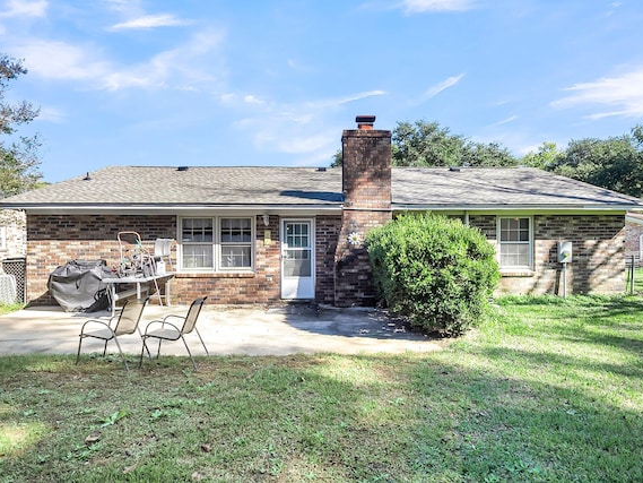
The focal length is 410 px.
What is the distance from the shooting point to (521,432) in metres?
3.42

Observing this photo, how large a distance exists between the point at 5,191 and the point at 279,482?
15332mm

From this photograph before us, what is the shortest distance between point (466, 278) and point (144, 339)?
15.3 feet

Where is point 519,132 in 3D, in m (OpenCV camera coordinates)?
(16.23, -8.90, 33.53)

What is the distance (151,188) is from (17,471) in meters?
9.30

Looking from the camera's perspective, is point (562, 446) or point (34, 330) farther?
point (34, 330)

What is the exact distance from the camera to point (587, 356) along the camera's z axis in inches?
225

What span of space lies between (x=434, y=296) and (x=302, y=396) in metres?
3.07

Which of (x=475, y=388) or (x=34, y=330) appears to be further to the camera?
(x=34, y=330)

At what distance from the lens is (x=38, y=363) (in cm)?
533

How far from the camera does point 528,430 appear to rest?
11.3 ft

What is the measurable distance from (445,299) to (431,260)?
2.09 ft

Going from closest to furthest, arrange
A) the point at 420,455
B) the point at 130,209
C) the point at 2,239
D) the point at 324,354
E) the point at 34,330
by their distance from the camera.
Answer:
the point at 420,455
the point at 324,354
the point at 34,330
the point at 130,209
the point at 2,239

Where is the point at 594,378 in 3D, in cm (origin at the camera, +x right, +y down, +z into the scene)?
(323, 161, 481)

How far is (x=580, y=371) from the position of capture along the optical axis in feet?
16.6

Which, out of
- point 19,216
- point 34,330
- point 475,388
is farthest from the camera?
point 19,216

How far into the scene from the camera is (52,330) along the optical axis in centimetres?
747

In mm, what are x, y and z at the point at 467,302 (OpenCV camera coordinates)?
(2329, 975, 6530)

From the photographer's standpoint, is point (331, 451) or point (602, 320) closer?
point (331, 451)

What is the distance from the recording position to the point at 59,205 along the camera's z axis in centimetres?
960

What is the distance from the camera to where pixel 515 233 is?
11.3m

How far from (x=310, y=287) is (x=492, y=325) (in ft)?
14.8

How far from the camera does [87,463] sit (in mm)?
2964
